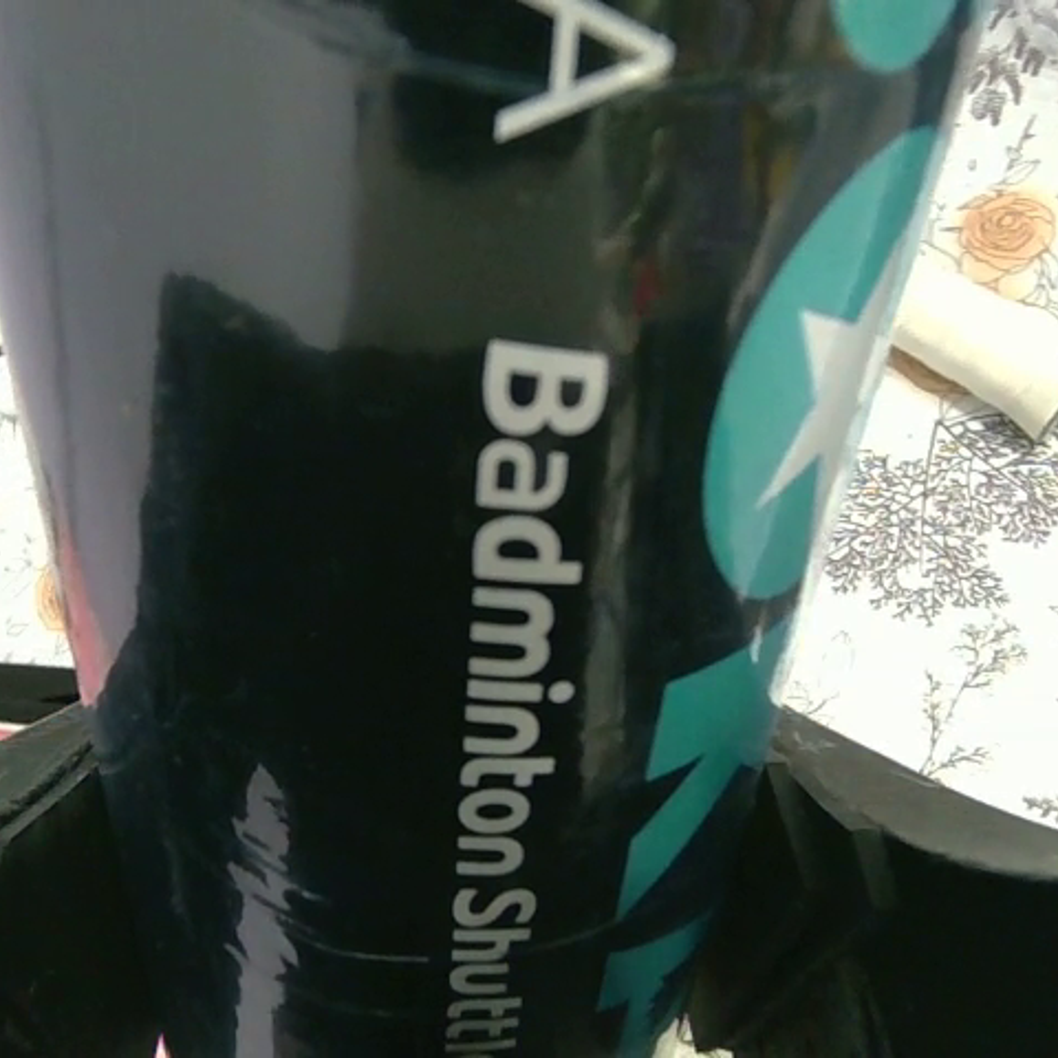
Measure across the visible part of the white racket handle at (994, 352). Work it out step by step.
Real size: about 2.7 cm
Edge pixels: (975, 396), (1017, 304)
Size in pixels = sqrt((1017 - 975)^2 + (396 - 304)^2) = 101 px
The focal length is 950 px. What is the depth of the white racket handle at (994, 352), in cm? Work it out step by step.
Distance from the camera = focal length * real size / size in pixels = 950 * 2.7 / 101 = 25.4 cm
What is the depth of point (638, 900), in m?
0.07
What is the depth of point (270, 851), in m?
0.07
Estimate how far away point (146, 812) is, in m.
0.08
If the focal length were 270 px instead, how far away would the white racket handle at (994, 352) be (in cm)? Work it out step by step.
Distance from the camera = focal length * real size / size in pixels = 270 * 2.7 / 101 = 7.2 cm
